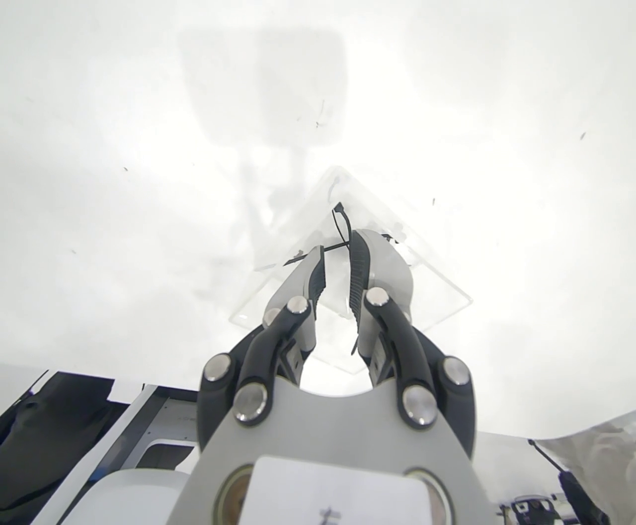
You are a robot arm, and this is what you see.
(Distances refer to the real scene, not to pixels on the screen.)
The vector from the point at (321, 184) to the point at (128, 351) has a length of 9.0in.
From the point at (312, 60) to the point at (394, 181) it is 2.6in.
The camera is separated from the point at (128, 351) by 7.7in.
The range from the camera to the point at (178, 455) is 20.7in.
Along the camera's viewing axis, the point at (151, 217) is 5.0in out.
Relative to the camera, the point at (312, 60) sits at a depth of 3.7in.
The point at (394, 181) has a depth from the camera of 4.8in.
